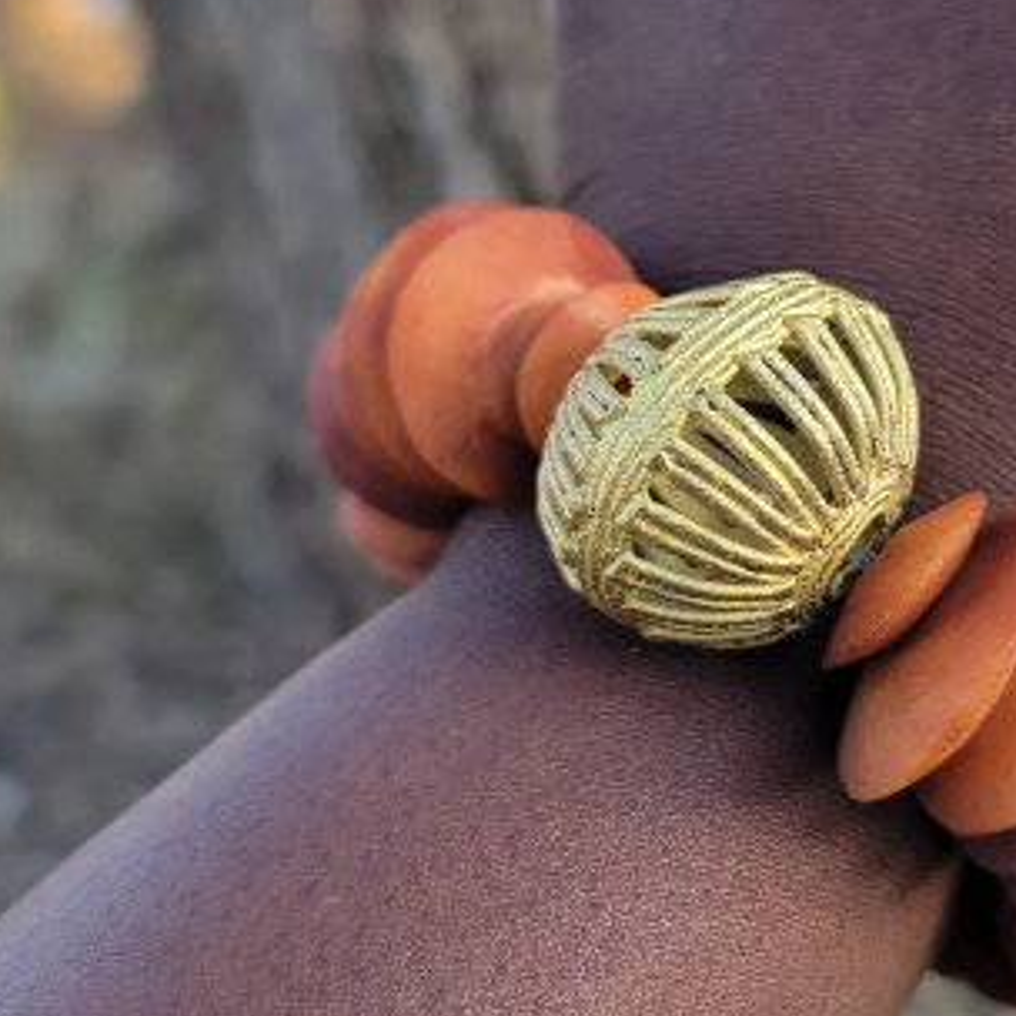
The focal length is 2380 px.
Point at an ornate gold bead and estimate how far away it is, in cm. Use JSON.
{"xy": [730, 459], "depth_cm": 20.5}
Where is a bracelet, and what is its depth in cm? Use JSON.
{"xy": [803, 526], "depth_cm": 20.4}
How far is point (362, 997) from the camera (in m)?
0.188
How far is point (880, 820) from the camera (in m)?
0.210
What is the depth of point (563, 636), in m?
0.212
